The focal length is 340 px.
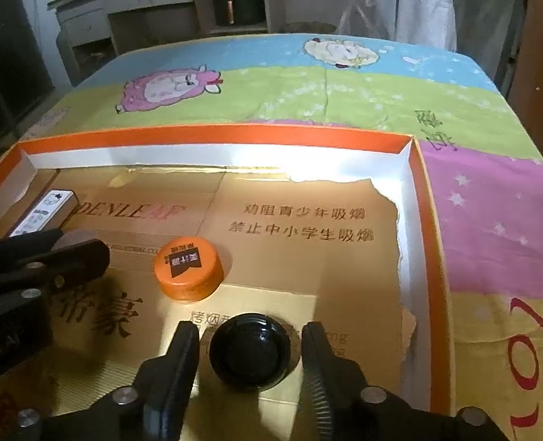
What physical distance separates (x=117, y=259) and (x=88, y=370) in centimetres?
6.1

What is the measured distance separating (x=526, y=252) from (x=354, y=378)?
14.5cm

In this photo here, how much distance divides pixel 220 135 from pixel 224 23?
152.1 cm

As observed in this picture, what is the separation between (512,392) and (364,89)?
265 millimetres

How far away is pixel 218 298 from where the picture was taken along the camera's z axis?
14.5cm

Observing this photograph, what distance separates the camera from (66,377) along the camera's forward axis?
0.121 m

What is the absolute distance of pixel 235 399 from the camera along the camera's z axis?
0.379 feet

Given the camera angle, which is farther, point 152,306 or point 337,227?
point 337,227

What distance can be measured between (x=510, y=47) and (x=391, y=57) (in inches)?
29.78

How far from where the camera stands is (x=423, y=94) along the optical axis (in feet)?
0.924

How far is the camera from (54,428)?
5.9cm

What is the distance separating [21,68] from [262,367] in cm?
290.2

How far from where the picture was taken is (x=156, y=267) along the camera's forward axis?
0.142 m

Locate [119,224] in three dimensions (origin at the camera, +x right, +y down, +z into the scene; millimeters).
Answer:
(-88, 2, 184)

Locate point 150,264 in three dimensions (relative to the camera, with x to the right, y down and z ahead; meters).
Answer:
(-0.060, 0.022, 0.160)

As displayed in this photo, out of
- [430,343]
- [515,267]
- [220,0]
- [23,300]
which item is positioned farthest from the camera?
[220,0]

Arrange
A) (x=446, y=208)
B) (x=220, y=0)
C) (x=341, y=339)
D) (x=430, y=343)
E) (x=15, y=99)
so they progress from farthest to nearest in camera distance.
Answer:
(x=15, y=99) → (x=220, y=0) → (x=446, y=208) → (x=341, y=339) → (x=430, y=343)

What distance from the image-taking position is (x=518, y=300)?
13.5 cm

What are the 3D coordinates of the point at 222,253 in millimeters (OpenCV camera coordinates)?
(-24, 16, 163)

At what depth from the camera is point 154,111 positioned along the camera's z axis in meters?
0.289

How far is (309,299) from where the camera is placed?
5.61 inches

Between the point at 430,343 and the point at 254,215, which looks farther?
the point at 254,215

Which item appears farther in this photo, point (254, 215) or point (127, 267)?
point (254, 215)
